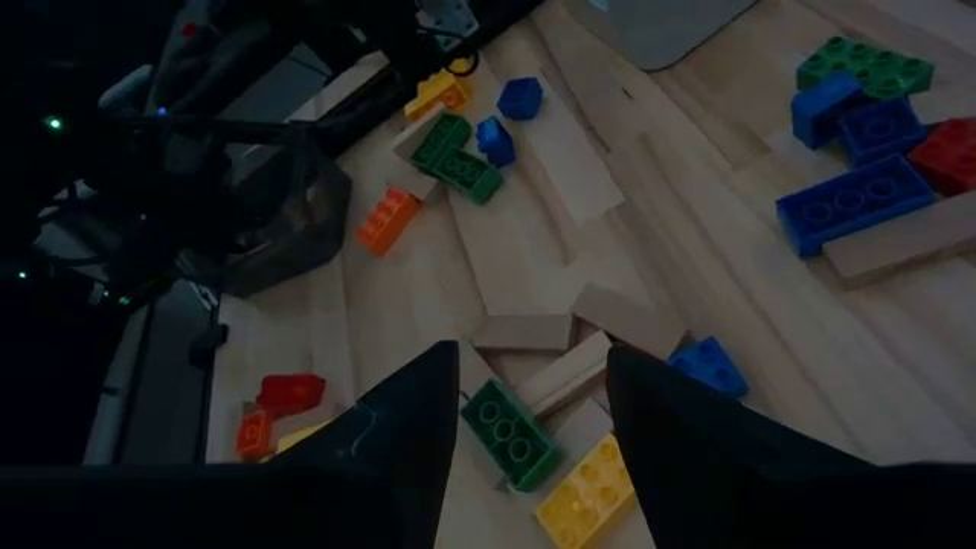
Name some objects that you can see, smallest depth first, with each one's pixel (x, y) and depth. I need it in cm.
wooden block: [946, 227]; 24.8 cm
blue toy brick: [888, 188]; 26.4 cm
yellow toy brick: [598, 491]; 26.9 cm
blue toy brick: [868, 133]; 28.0 cm
green toy brick: [513, 438]; 29.1 cm
blue toy brick: [816, 113]; 29.3 cm
green toy brick: [882, 73]; 29.5 cm
wooden block: [658, 331]; 30.0 cm
wooden block: [577, 369]; 31.4 cm
wooden block: [534, 331]; 34.3 cm
orange toy brick: [255, 430]; 43.5 cm
red toy brick: [293, 394]; 43.5 cm
blue toy brick: [493, 138]; 44.0 cm
green toy brick: [470, 174]; 44.8 cm
blue toy brick: [520, 99]; 46.1 cm
orange toy brick: [395, 211]; 48.3 cm
green toy brick: [450, 131]; 48.7 cm
wooden block: [409, 139]; 52.2 cm

